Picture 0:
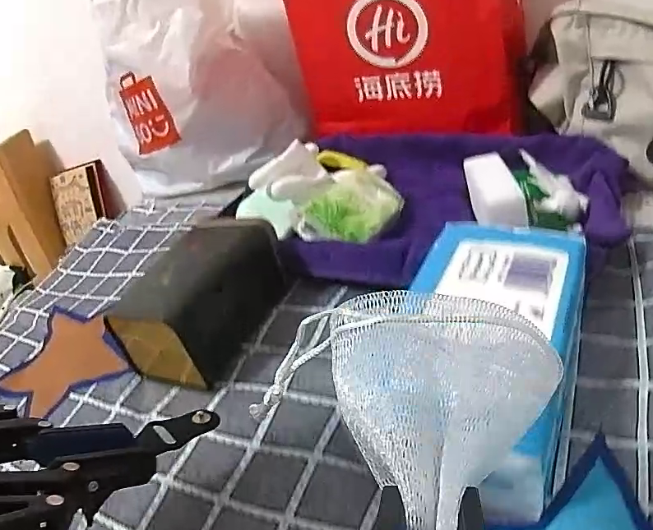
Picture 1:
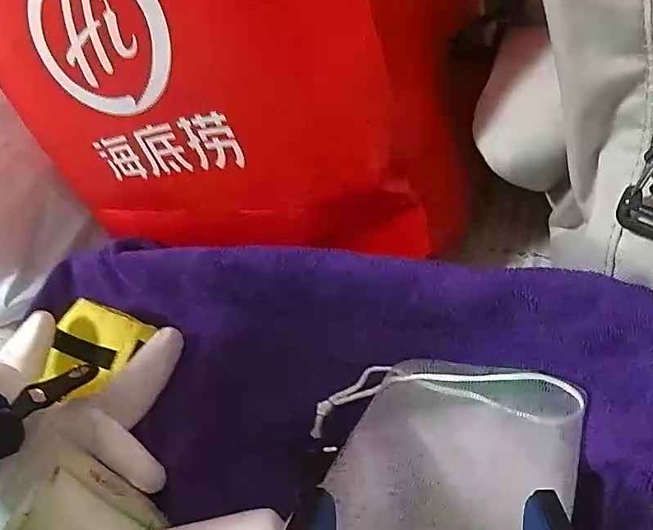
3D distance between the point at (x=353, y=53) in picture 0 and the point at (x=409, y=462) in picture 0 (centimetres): 47.5
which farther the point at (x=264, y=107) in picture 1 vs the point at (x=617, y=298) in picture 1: point at (x=264, y=107) in picture 1
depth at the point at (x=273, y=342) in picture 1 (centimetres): 22.8
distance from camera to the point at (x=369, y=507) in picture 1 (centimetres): 13.7
